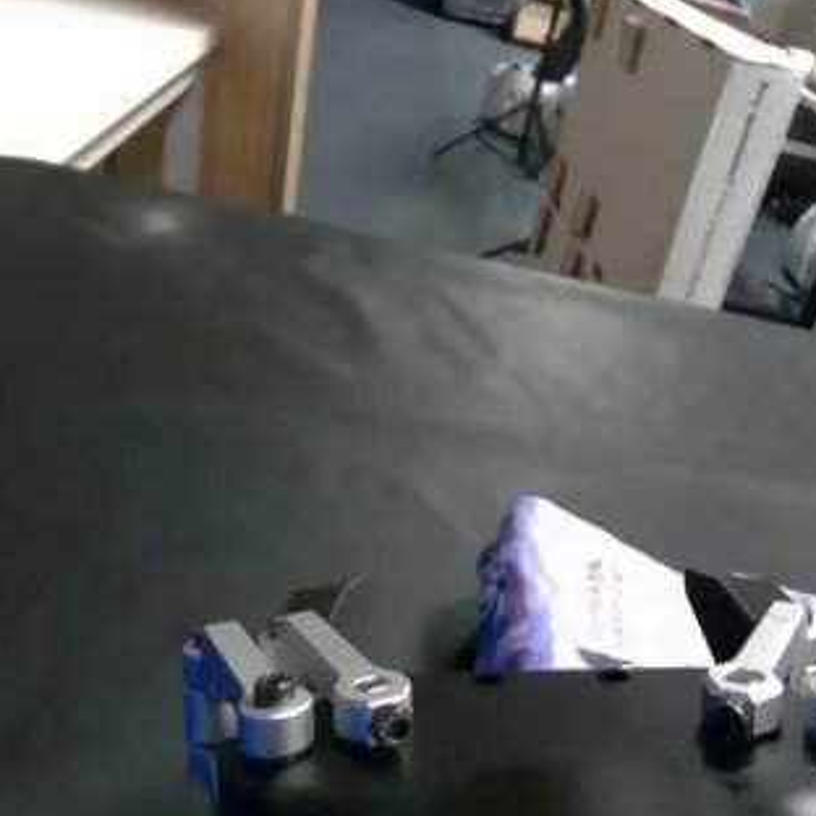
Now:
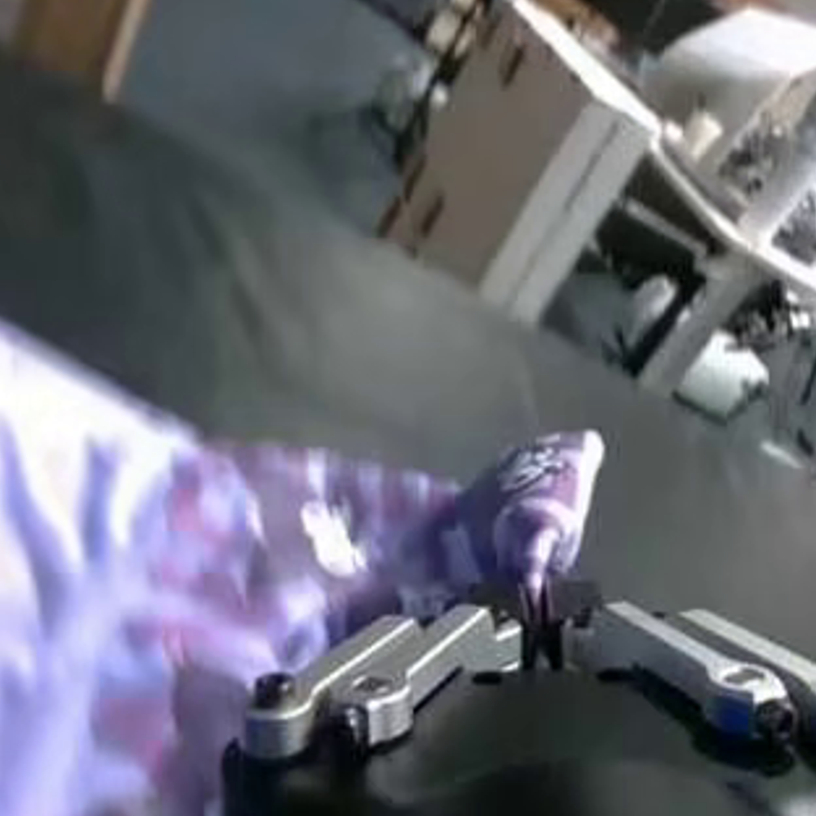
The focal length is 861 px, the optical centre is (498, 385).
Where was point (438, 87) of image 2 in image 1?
[545, 82]
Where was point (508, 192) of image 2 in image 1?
[667, 176]
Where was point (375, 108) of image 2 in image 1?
[487, 119]
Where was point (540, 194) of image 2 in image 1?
[702, 171]
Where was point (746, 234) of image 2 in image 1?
out of view
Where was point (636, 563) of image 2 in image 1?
out of view
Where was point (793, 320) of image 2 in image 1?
out of view
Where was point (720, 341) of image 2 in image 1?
out of view
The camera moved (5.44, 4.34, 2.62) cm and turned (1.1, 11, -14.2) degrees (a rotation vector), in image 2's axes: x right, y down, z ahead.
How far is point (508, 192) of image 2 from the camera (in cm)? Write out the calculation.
In image 1: (667, 176)
Lens distortion: small
With the camera's turn undone = (667, 176) rotated by (-1.1, -11, 14.2) degrees = (543, 224)
Disparity in x = 543 - 508 = 35 px
Pixels from centre = 543 - 498 = 45 px
Depth = (focal length · move right - pixels from centre · move ahead) / disparity = (861 · 5.44 - 45 · 2.62) / 35 = (4683.84 - 117.9) / 35 = 4565.94 / 35 = 130.5 cm
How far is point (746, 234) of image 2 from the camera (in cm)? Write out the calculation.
In image 1: out of view, so can't triangulate
Depth ≈ 144.1 cm
